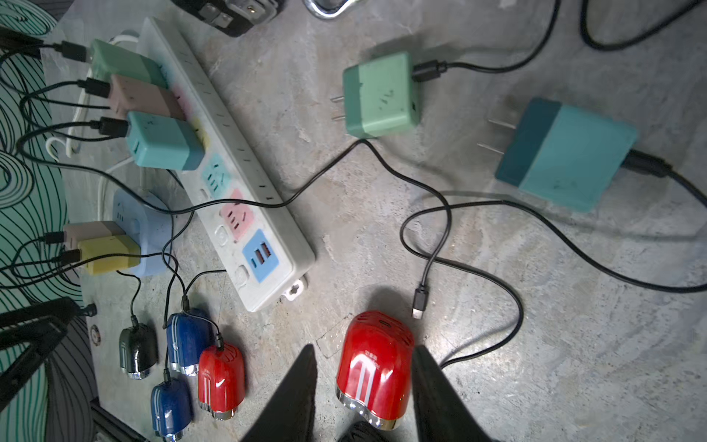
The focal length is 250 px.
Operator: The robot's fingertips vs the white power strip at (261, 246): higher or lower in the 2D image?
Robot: lower
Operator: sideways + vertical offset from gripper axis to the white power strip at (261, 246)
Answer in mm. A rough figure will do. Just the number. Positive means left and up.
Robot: [85, -27]
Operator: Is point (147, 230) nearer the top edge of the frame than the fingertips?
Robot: yes
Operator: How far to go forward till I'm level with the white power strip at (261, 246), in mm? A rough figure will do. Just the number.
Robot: 117
